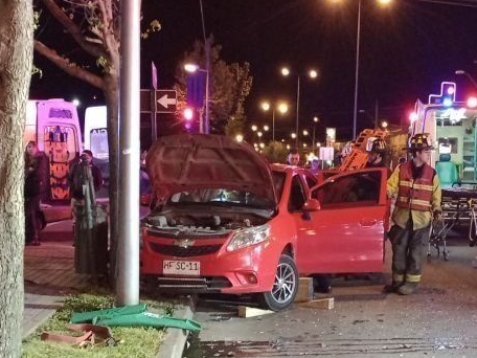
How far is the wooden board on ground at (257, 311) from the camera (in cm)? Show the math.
Endpoints: (237, 310), (273, 313)
Physical size ~ 39.8 cm
Apparent size = sqrt((273 - 237)**2 + (313 - 310)**2) = 36 px
Focal length ~ 780 px
Distance from the camera = focal length * physical size / apparent size = 780 * 39.8 / 36 = 862.3 cm
